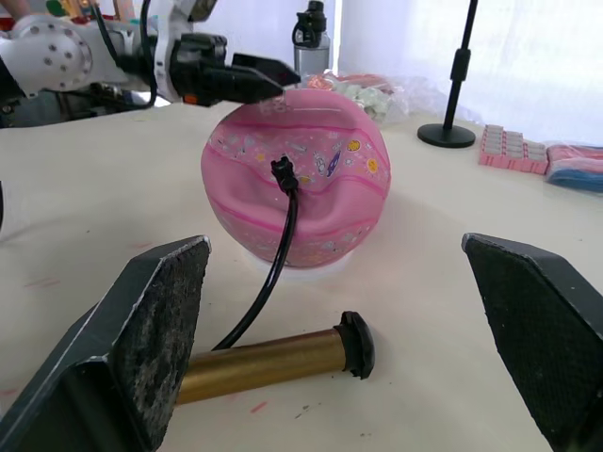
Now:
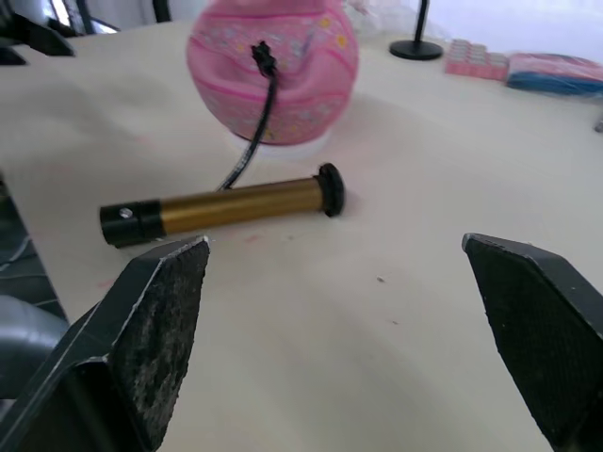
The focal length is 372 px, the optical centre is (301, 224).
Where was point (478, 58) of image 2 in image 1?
[515, 150]
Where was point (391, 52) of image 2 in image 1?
[419, 137]
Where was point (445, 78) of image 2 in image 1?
[478, 171]
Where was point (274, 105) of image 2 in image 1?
[294, 237]
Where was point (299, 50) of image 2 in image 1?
[324, 166]
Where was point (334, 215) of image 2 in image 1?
[362, 378]
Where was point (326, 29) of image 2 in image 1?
[356, 152]
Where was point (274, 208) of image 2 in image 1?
[289, 371]
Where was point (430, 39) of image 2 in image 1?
[460, 122]
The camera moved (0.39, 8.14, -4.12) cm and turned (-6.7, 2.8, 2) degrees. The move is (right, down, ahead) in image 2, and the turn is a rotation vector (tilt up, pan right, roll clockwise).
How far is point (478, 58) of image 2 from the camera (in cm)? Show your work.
Same point in image 1: (515, 150)
Lens distortion: small
With the camera's turn undone = (515, 150) rotated by (6.7, -2.8, -2) degrees = (494, 99)
Shift in y = 99 - 58 = 41 px
Pixels from centre = 99 - 224 = -125 px
Depth = (focal length * move down - pixels from centre * move ahead) / shift = (372 * 8.14 - (-125) * (-4.12)) / 41 = (3028.08 - 515) / 41 = 2513.08 / 41 = 61.3 cm
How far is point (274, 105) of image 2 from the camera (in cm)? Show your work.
Same point in image 1: (294, 237)
Lens distortion: small
With the camera's turn undone = (294, 237) rotated by (6.7, -2.8, -2) degrees = (275, 194)
Shift in y = 194 - 105 = 89 px
Pixels from centre = 194 - 224 = -30 px
Depth = (focal length * move down - pixels from centre * move ahead) / shift = (372 * 8.14 - (-30) * (-4.12)) / 89 = (3028.08 - 123.6) / 89 = 2904.48 / 89 = 32.6 cm
